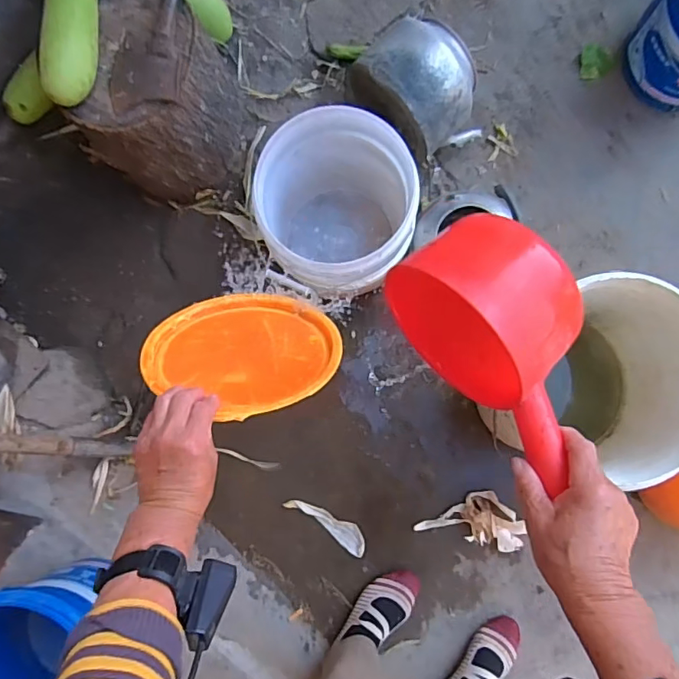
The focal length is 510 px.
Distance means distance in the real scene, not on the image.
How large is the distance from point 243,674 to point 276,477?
1.247ft

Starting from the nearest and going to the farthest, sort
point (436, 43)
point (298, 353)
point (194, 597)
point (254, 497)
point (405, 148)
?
1. point (194, 597)
2. point (298, 353)
3. point (405, 148)
4. point (436, 43)
5. point (254, 497)

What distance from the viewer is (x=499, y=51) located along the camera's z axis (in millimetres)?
1168

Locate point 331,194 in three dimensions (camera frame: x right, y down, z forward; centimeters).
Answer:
(-1.3, -29.0, 106.9)

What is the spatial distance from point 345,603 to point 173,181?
925 millimetres

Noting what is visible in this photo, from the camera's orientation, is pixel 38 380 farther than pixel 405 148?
Yes

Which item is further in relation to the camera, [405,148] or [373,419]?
[373,419]

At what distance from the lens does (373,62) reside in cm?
94.6

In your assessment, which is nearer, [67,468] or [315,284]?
[315,284]

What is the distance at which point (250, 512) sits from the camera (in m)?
1.058

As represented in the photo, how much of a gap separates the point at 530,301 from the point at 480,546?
79.3 cm

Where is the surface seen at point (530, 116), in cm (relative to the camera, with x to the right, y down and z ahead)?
(42.1, -48.4, 114.8)

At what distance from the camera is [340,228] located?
1081 millimetres

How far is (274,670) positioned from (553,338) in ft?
2.989

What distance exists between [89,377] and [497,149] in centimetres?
98.7

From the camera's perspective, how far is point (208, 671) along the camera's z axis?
95.1 centimetres

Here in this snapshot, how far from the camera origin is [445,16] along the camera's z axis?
1.170m

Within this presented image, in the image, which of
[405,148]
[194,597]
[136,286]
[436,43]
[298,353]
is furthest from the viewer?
[136,286]

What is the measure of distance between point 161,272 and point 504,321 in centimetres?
93.6

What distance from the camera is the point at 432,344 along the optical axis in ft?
1.824

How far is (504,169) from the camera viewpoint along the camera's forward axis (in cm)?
113.6

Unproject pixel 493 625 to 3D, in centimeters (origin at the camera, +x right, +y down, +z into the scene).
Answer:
(31.9, 59.2, 101.1)

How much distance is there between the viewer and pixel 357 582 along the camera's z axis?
102.6cm
